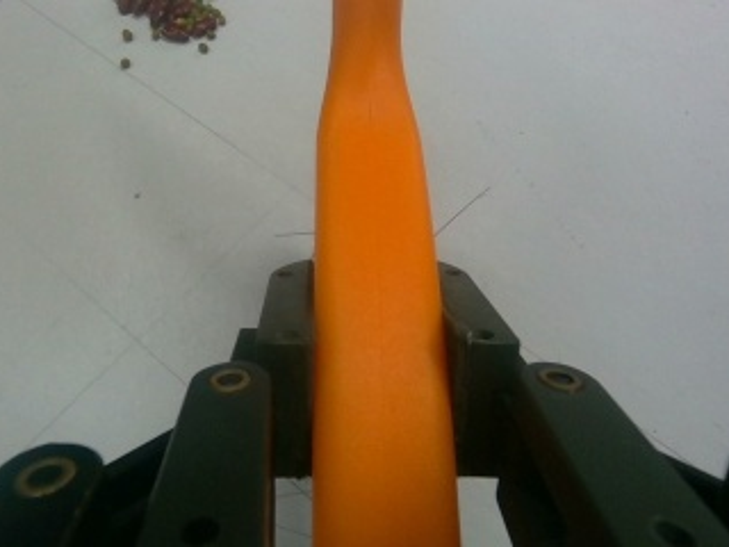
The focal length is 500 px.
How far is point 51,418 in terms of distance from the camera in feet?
0.548

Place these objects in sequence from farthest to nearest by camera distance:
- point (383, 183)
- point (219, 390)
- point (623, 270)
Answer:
1. point (623, 270)
2. point (383, 183)
3. point (219, 390)

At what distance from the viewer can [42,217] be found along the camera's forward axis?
200 millimetres

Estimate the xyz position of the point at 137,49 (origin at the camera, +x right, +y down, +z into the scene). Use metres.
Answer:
(-0.118, -0.117, 0.247)

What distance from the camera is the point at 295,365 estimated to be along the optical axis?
0.076 meters

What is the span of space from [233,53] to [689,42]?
24.8 centimetres

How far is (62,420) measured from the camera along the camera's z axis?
6.58 inches

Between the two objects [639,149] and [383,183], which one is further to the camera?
[639,149]

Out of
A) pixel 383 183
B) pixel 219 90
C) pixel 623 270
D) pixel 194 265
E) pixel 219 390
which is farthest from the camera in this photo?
pixel 219 90

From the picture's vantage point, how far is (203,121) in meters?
0.230

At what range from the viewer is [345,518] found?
0.071m

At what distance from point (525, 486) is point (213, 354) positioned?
0.454ft

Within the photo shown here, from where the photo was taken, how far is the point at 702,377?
0.201 metres

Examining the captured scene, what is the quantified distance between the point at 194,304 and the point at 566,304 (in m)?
0.149

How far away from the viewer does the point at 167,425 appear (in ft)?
0.560

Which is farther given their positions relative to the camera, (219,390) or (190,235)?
(190,235)

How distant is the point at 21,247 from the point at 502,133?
222 millimetres

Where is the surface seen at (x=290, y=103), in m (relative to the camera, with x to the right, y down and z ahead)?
(-0.036, -0.083, 0.240)

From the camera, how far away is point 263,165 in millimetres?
223

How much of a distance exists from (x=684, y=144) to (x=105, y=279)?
274mm

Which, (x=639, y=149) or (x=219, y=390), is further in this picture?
(x=639, y=149)

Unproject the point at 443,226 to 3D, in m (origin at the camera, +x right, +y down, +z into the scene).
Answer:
(0.033, -0.020, 0.218)

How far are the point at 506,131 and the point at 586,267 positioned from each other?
7.7 centimetres
